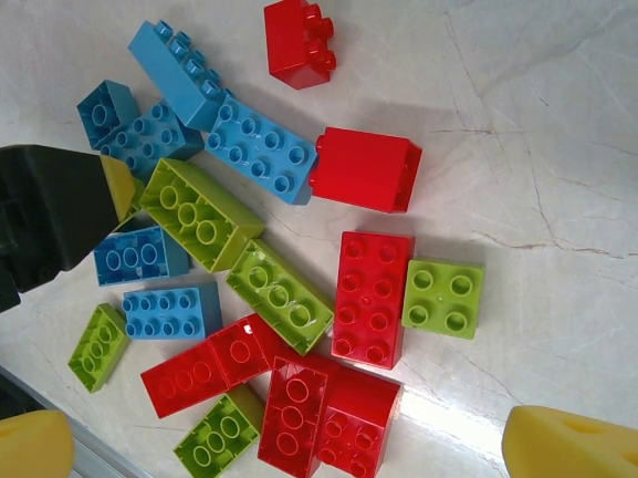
Tell me: right or left, which way does the lime green brick seen at 194,209 have to move to be centred across the width of the photo?
right
Is the gripper misaligned with the blue brick seen at 255,146 by more than 5cm?
no
Toward which side edge of the image should the blue lego seen at 108,110 be moved to line up with the gripper?
right
Starting at the lime green brick seen at 194,209 in the picture, would you move down or up to reach the blue lego seen at 108,110?
up
